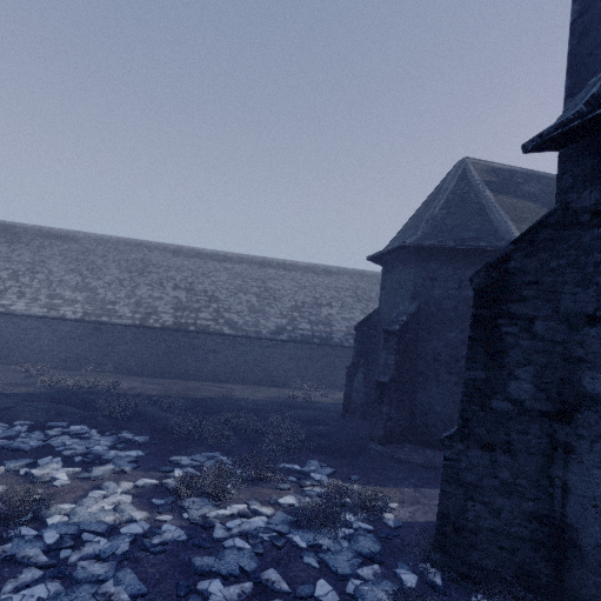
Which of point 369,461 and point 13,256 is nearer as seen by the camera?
point 369,461

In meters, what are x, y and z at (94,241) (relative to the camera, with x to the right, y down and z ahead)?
(-15.27, -4.34, 27.11)

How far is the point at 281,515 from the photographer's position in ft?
24.5

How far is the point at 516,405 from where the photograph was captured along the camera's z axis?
6103mm

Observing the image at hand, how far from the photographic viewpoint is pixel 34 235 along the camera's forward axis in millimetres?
25913

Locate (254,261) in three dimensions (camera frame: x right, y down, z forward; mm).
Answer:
(-3757, -3112, 30059)

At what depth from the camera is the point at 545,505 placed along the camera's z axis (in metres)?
5.82

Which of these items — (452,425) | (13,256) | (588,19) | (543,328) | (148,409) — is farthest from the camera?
(13,256)

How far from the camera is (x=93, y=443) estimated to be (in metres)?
9.96

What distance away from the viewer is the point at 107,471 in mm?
8433

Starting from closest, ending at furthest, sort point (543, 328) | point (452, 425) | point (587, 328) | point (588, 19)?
1. point (587, 328)
2. point (543, 328)
3. point (588, 19)
4. point (452, 425)

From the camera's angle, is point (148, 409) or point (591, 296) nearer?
point (591, 296)

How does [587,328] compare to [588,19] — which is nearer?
[587,328]

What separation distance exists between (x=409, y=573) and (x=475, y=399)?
9.84 ft

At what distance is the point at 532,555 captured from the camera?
5.81 m

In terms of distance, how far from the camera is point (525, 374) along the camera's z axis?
610 centimetres

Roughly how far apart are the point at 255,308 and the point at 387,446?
14480 mm

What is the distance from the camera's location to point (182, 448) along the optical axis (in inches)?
420

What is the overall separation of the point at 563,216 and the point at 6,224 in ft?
107

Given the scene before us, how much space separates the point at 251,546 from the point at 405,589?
2489mm

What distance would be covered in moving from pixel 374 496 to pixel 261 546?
2922 millimetres

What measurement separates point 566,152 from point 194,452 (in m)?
10.8

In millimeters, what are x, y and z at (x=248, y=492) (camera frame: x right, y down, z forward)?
(-1191, 4335, 8480)
